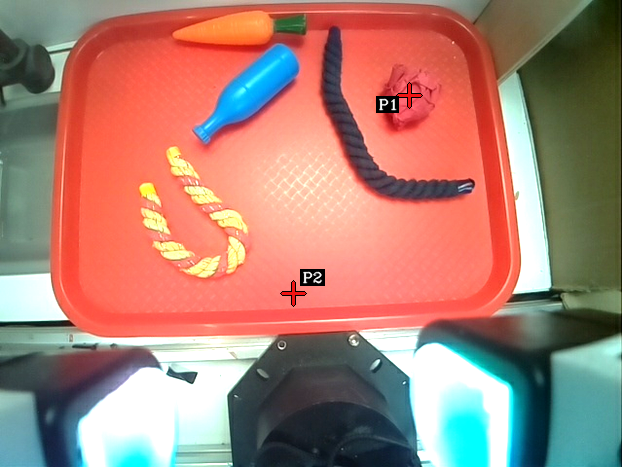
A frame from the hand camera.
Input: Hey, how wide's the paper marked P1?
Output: 48 mm.
